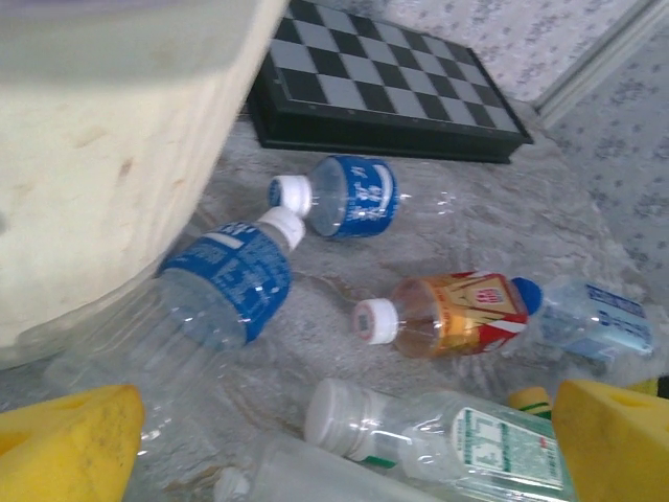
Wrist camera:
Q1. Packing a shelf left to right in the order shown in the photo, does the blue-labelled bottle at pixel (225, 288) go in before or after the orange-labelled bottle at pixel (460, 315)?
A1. Before.

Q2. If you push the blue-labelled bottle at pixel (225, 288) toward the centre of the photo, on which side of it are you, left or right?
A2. Left.

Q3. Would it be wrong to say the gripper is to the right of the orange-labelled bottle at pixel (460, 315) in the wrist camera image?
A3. Yes.

